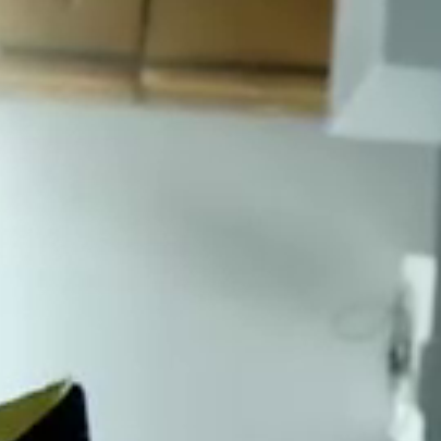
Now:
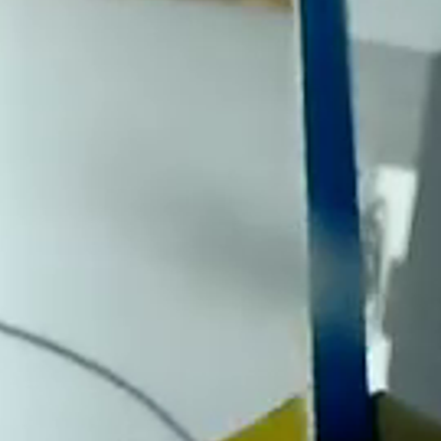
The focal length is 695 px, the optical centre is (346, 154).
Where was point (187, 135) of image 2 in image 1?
[219, 240]
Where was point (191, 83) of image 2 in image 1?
[218, 190]
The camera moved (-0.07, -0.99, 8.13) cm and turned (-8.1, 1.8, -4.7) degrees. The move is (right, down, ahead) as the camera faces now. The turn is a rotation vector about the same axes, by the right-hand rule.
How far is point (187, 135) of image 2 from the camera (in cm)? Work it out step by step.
In image 1: (219, 240)
Lens distortion: small
Without the rotation = (219, 240) rotated by (8.1, -1.8, 4.7) degrees = (195, 130)
Parallax in x = 195 − 187 = 8 px, too small to triangulate
Depth by eye ≈ 151.8 cm
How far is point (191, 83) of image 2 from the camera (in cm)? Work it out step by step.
In image 1: (218, 190)
Lens distortion: small
Without the rotation = (218, 190) rotated by (8.1, -1.8, 4.7) degrees = (196, 80)
Parallax in x = 196 − 191 = 5 px, too small to triangulate
Depth by eye ≈ 151.7 cm
